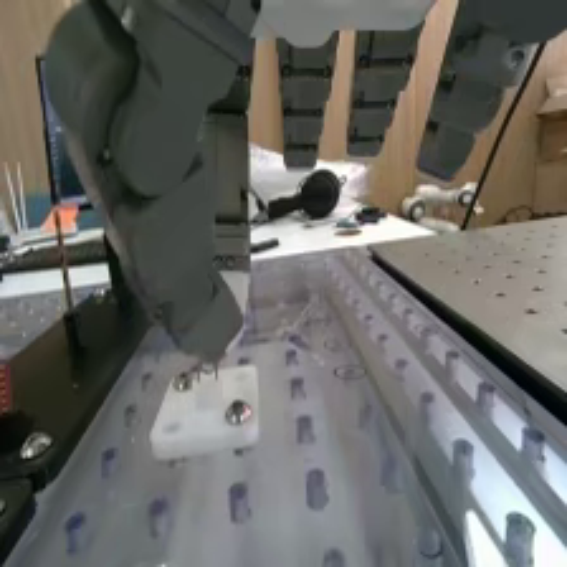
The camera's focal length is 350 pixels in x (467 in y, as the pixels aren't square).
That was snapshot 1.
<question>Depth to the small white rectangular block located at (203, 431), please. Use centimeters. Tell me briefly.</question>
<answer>12.7 cm, roughly.</answer>
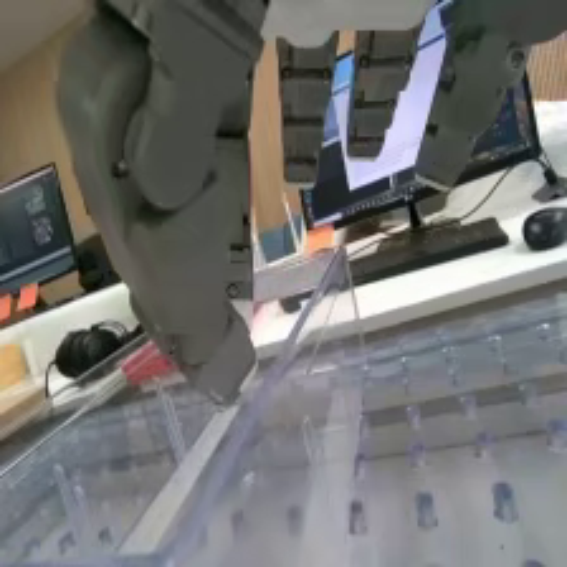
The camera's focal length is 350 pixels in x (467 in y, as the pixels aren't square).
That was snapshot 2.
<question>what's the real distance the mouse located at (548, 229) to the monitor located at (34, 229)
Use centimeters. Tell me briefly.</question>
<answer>~162.5 cm</answer>
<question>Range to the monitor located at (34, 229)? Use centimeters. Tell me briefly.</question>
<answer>Roughly 135.6 cm from the viewpoint.</answer>
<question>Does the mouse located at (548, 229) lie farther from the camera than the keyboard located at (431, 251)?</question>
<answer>no</answer>
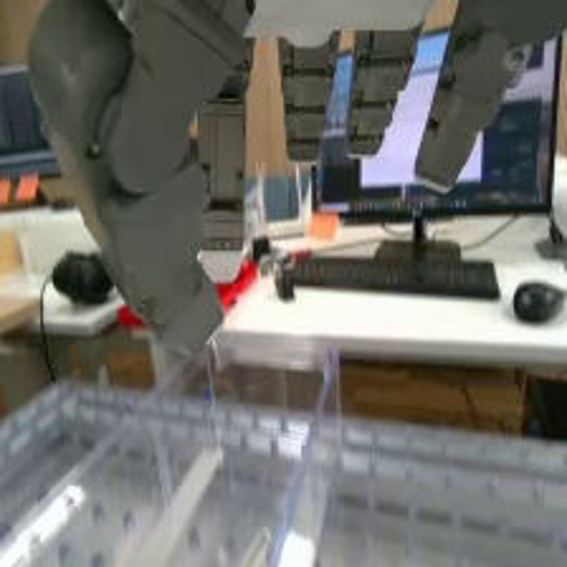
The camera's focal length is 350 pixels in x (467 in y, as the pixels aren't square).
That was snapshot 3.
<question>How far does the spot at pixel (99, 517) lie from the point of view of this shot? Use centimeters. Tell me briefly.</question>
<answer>I'd estimate 21.4 cm.</answer>
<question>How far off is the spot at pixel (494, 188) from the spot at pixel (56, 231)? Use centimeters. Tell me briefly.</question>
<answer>About 122.4 cm, straight-line.</answer>
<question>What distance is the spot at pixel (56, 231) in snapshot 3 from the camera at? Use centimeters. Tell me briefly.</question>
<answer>107.6 cm.</answer>
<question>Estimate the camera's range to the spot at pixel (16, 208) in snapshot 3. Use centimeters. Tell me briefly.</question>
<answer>Approximately 132.1 cm.</answer>
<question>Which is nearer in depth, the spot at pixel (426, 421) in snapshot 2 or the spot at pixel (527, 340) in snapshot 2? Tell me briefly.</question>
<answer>The spot at pixel (426, 421) in snapshot 2 is nearer.</answer>
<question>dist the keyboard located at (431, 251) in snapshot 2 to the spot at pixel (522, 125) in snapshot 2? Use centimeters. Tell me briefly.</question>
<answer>I get 31.4 cm.</answer>
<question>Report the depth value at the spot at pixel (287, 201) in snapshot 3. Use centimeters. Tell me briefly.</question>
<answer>Somewhere near 232.9 cm.</answer>
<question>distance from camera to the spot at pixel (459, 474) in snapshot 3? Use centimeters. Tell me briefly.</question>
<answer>About 22.7 cm.</answer>
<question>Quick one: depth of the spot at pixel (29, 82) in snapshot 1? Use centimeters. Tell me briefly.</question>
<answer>It's 246.1 cm away.</answer>
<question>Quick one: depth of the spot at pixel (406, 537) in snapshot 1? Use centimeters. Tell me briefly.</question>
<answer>I'd say 9.3 cm.</answer>
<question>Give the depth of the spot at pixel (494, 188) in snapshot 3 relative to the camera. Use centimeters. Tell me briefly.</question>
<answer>Close to 76.9 cm.</answer>
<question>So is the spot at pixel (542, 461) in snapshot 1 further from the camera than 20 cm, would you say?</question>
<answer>no</answer>
